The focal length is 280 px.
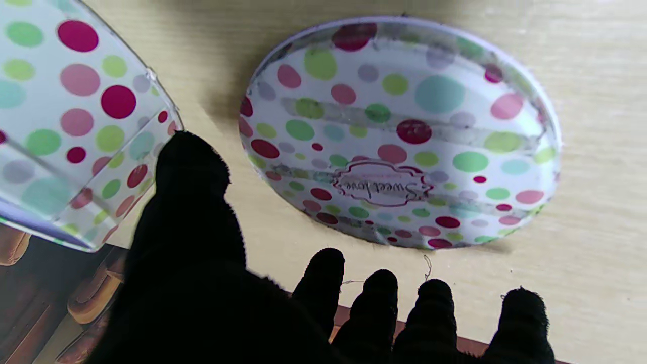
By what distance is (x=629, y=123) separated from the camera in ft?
0.275

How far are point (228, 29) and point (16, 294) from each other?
0.945 meters

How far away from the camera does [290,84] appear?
0.091m

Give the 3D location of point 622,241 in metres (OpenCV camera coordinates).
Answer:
(0.141, 0.028, 0.131)

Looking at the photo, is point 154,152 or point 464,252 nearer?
point 154,152

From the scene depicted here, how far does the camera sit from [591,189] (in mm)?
110

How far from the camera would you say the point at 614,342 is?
249 mm

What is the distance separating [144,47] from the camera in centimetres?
11.2

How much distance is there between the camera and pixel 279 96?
96 mm

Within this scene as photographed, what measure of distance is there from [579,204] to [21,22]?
8.78 inches

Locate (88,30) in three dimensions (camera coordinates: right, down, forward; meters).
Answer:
(-0.092, -0.058, 0.103)

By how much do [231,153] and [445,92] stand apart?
124mm

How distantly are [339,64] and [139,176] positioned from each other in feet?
0.364

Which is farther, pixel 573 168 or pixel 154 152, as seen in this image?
pixel 154 152

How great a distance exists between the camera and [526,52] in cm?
7.6

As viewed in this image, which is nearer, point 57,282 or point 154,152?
point 154,152

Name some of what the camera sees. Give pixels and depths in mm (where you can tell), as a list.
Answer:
- box (76,116): 101 mm
- lid (399,131)

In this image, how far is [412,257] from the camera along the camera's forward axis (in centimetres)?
21.6
